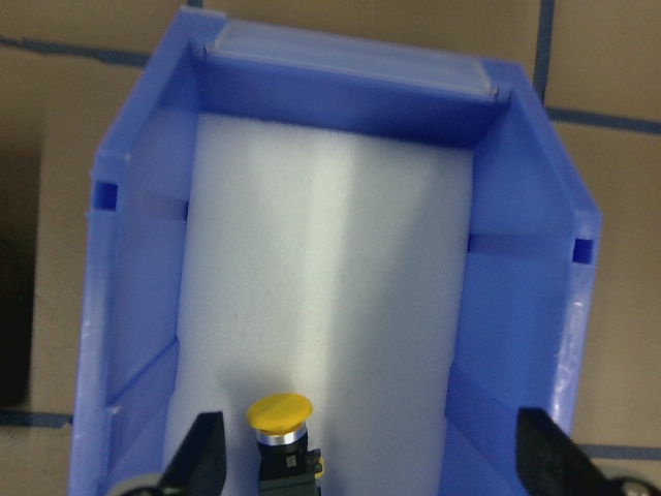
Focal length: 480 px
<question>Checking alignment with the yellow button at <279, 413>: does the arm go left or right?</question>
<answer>Left.</answer>
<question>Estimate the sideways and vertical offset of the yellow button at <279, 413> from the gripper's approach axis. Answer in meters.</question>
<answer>Left by 0.043 meters / down by 0.050 meters.</answer>
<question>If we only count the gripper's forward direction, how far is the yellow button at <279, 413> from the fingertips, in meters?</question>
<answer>Approx. 0.110 meters.</answer>
